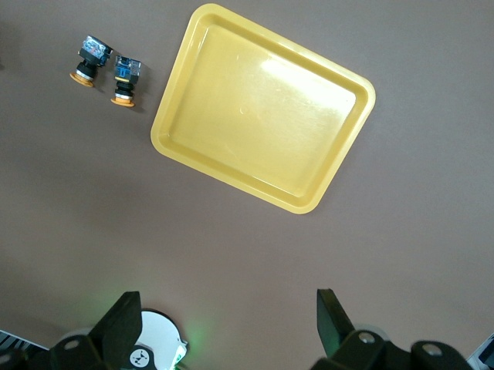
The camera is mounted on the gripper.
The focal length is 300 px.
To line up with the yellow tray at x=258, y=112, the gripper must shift right.
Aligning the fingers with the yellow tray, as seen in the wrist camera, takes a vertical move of fifteen centimetres up.
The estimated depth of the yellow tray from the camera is fifty-four centimetres.
